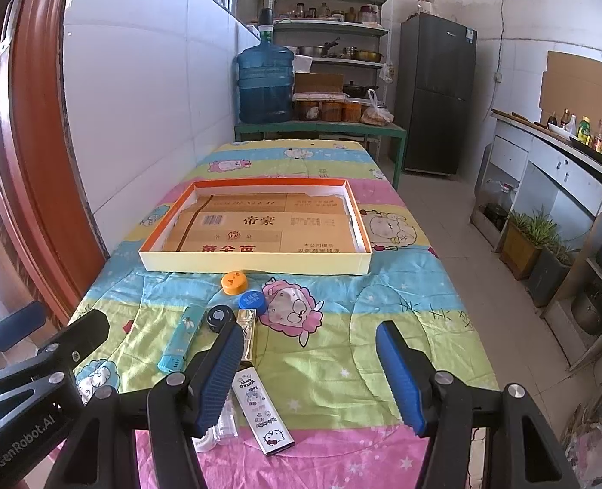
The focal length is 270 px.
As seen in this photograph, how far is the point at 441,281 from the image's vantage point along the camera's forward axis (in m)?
0.310

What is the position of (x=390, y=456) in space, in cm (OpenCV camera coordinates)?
(6.8, 16.4, 14.6)

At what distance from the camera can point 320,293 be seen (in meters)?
0.292

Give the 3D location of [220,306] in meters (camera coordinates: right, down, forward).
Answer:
(-0.086, 0.064, 0.265)

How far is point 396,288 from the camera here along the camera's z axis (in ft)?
0.990

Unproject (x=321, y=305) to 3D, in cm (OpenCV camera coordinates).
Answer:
(2.2, 6.6, 28.0)

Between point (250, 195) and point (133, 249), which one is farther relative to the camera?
point (250, 195)

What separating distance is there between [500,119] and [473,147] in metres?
1.088

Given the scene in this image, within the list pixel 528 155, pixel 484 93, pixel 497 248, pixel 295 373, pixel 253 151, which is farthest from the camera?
pixel 484 93

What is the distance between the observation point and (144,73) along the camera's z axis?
1.226ft

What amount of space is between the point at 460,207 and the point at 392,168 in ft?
2.540

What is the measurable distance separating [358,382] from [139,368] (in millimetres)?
211

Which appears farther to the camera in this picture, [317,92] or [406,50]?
[406,50]

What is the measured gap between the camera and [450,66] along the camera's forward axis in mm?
1529

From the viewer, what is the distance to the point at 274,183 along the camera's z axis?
0.491 meters

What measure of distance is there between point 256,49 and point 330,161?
0.771 m

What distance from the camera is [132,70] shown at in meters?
0.332

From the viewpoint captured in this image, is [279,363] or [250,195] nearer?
[279,363]

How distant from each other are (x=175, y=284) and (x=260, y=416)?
7.80 inches

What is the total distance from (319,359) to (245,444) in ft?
0.338

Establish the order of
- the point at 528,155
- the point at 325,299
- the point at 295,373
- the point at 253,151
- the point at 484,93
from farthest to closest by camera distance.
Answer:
the point at 484,93, the point at 528,155, the point at 253,151, the point at 325,299, the point at 295,373

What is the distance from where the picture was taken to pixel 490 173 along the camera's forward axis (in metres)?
1.262

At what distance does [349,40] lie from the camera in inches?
73.40
